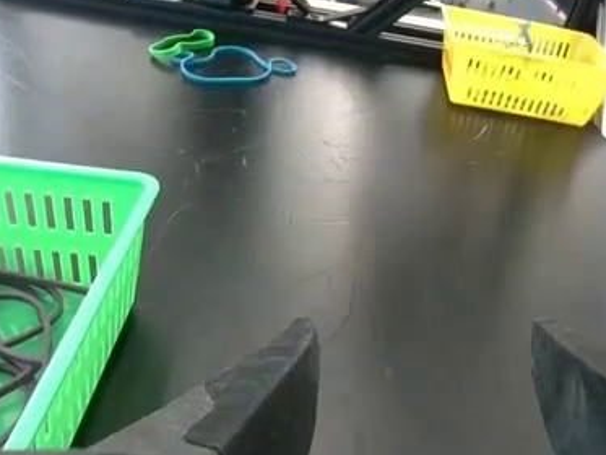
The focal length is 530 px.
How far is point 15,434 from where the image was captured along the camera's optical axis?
0.125 metres

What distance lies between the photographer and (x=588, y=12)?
0.496 metres

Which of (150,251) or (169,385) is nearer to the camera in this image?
(169,385)

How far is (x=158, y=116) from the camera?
37.9 cm

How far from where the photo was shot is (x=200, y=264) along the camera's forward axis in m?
0.261

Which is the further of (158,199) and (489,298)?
(158,199)

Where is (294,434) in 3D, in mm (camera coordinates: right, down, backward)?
(-1, 33, -85)

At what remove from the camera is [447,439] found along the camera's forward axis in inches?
7.47

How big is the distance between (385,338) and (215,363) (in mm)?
73

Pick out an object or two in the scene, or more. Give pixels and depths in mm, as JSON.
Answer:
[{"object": "bench", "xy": [392, 229], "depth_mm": 299}, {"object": "green basket", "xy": [49, 229], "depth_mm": 224}]

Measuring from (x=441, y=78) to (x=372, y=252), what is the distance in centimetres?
28.8

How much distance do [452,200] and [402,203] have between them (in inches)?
1.43

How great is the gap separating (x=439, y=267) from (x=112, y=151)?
206 millimetres

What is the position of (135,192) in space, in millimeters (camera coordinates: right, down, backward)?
(-63, -13, -213)

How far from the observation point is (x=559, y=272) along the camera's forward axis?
280 mm

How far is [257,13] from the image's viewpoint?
1.749 feet

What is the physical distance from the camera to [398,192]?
1.086ft

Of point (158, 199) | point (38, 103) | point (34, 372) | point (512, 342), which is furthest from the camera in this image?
point (38, 103)
